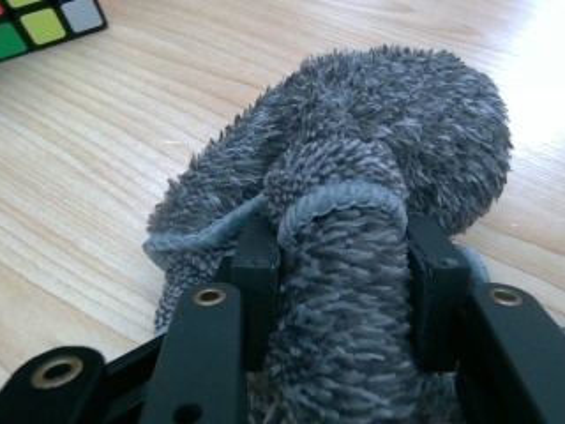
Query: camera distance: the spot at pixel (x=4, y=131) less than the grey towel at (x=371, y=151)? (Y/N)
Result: N.
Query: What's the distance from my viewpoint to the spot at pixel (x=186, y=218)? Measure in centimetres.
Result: About 10.2 centimetres from the camera.
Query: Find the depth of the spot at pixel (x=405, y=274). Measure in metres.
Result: The camera is 0.075 metres from the spot at pixel (x=405, y=274).
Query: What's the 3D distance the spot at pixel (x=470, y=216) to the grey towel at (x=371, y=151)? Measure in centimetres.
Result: That's roughly 4.1 centimetres.
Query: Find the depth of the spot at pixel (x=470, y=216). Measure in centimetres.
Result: Depth: 10.3 centimetres.
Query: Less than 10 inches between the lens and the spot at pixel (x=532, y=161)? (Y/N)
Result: Y.
